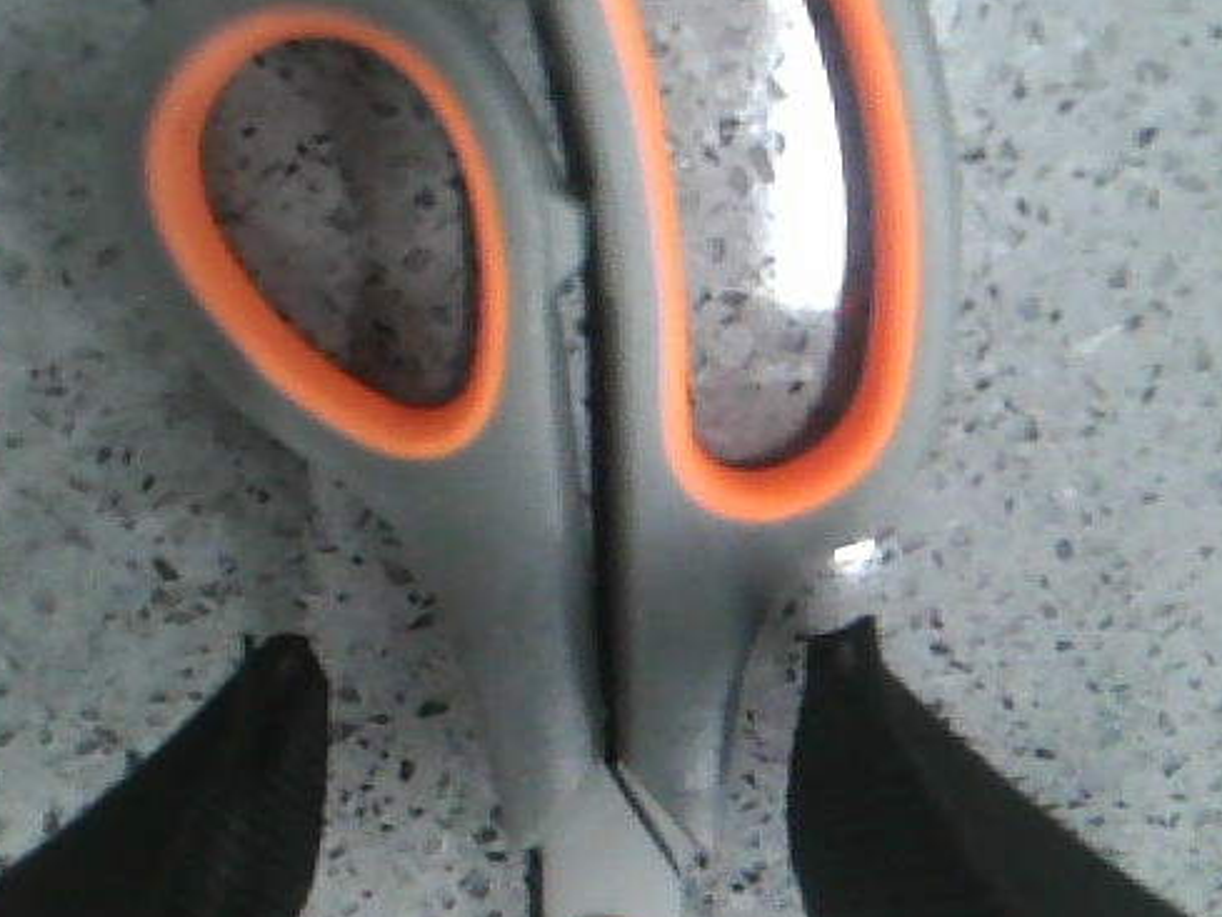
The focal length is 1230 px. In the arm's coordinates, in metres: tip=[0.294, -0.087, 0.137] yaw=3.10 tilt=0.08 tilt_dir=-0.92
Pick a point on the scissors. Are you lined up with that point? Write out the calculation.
Scissors: at (601, 615)
Where the gripper would land: (565, 675)
Error right in the picture ~ 0.004 m
Error up in the picture ~ 0.006 m
Picture right, in the arm's axes = (cos(yaw), sin(yaw)) = (cos(3.10), sin(3.10)) = (-0.999, 0.042)
Picture up, in the arm's axes = (-sin(yaw), cos(yaw)) = (-0.042, -0.999)
Move = error right * picture right + error up * picture up = 0.004 * (-0.999, 0.042) + 0.006 * (-0.042, -0.999) = (-0.004, -0.006) m
Target = tip + move = (0.294, -0.087) + (-0.004, -0.006) = (0.290, -0.093) m
Length of the move = sqrt((-0.004)**2 + (-0.006)**2) = 0.007 m
Lined up (within 0.02 m)? 0.007 < 0.02, so yes
